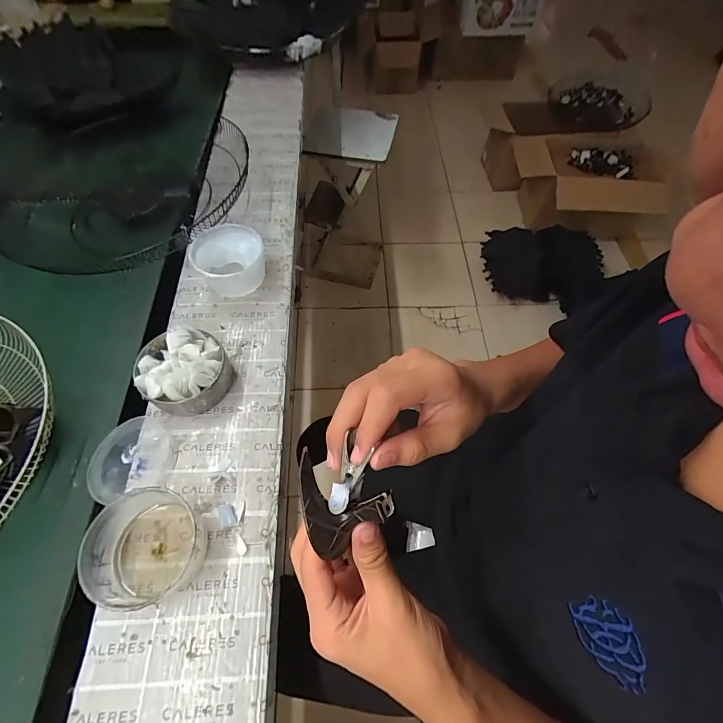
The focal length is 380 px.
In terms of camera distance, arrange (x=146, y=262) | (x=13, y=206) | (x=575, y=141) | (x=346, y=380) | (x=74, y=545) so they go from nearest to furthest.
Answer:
1. (x=74, y=545)
2. (x=146, y=262)
3. (x=13, y=206)
4. (x=346, y=380)
5. (x=575, y=141)

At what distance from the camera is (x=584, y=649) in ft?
0.728

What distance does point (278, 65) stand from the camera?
1.133 metres

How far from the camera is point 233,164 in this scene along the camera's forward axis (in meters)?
0.819

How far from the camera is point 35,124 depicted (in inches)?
39.71

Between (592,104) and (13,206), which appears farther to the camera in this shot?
(592,104)

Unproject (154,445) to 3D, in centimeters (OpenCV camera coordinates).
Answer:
(-28.5, 11.6, 52.4)

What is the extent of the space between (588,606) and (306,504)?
172mm

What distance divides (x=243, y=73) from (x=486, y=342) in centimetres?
131.8

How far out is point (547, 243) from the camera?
1.862 meters

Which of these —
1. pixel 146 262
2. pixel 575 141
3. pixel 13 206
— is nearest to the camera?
pixel 146 262

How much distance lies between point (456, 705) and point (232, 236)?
0.663 meters

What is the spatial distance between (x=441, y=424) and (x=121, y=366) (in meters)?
0.701

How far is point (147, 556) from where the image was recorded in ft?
1.490

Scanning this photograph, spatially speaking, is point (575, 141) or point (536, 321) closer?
point (536, 321)

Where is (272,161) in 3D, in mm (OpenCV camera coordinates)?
(-201, -453, 863)

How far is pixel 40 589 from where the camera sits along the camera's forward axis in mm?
458

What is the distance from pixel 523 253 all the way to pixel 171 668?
1915mm

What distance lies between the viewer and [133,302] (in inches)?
26.93

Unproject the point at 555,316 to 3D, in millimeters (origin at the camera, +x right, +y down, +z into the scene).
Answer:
(880, -204, 1735)

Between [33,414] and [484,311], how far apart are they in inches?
63.47

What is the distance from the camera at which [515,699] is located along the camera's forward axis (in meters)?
0.260

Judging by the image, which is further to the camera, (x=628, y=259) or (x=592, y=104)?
(x=592, y=104)
